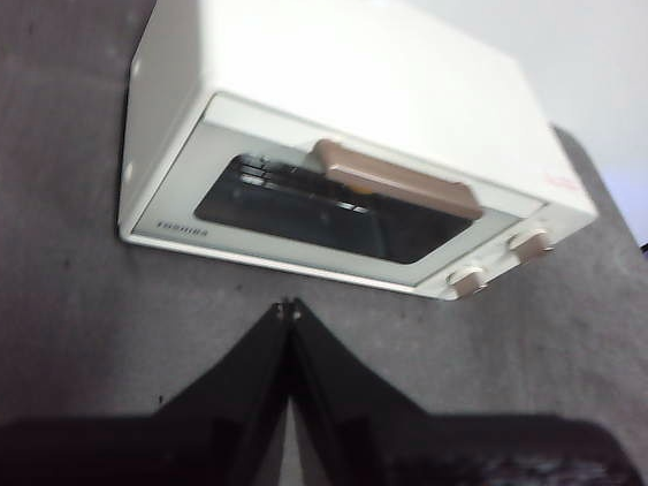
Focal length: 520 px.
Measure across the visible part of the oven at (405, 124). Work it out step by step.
Actual size: about 39.4 cm
Opposite edges: (131, 76), (564, 153)
Apparent size = sqrt((564 - 131)^2 + (153 - 76)^2) = 440 px
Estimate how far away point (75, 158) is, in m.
0.447
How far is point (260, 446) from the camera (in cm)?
8.7
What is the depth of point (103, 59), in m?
0.526
